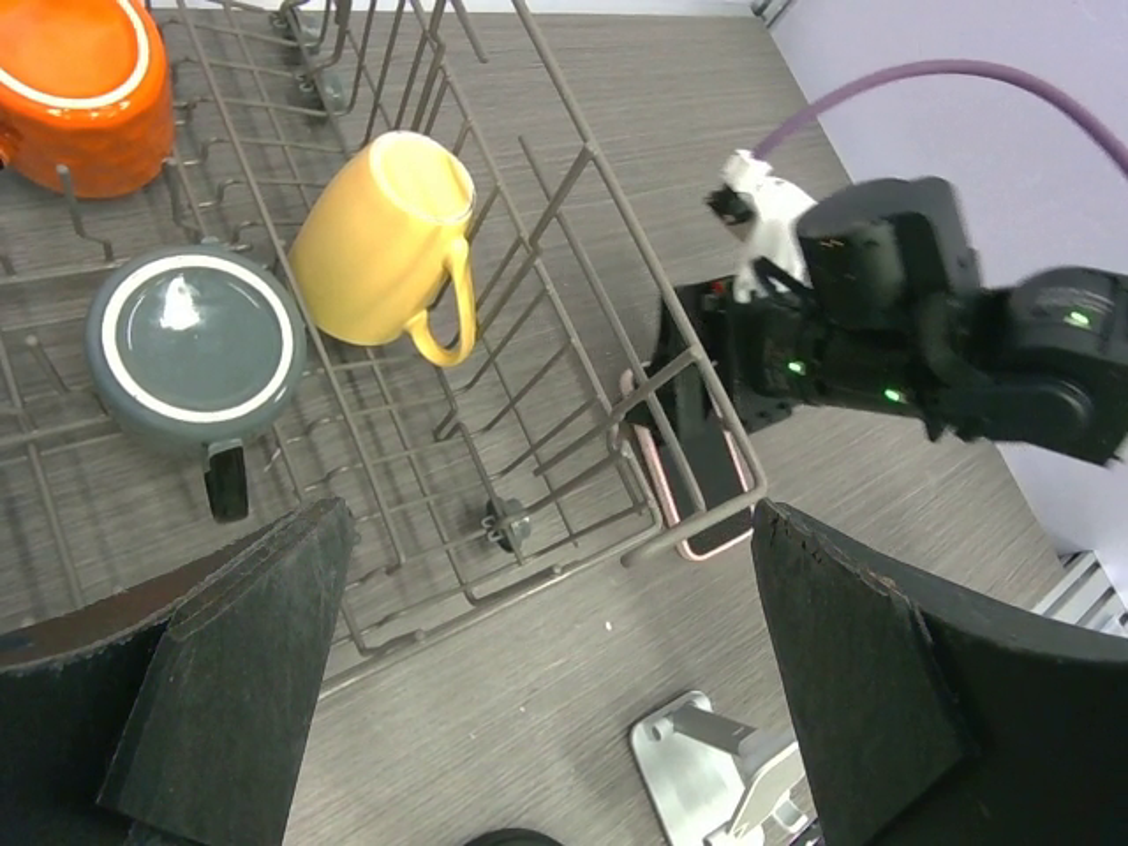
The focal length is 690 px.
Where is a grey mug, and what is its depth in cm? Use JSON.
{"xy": [194, 330], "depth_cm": 28.4}
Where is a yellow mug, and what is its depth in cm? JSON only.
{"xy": [378, 247], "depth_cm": 33.8}
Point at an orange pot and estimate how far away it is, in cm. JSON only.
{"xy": [83, 62], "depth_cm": 31.4}
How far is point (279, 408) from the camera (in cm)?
30.1
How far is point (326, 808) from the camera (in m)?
0.362
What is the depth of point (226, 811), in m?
0.093
